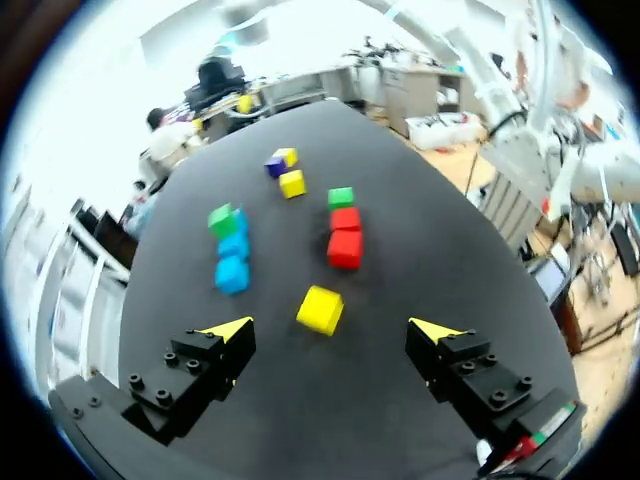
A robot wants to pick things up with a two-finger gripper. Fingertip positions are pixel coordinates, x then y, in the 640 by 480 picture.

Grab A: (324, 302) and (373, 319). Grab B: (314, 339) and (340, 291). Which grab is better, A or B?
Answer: B

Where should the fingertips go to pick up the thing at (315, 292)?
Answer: [[313, 351], [334, 281]]

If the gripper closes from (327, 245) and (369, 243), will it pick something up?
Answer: Yes

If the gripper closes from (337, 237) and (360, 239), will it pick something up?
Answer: No

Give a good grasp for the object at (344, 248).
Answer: [[325, 242], [371, 241]]

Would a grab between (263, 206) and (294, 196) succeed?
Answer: No

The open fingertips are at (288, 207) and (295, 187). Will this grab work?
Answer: No

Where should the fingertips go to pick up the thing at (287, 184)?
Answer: [[279, 193], [310, 183]]

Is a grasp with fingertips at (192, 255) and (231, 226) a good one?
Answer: No

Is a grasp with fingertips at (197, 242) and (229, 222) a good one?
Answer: No

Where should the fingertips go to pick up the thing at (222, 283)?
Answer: [[209, 246], [250, 229]]

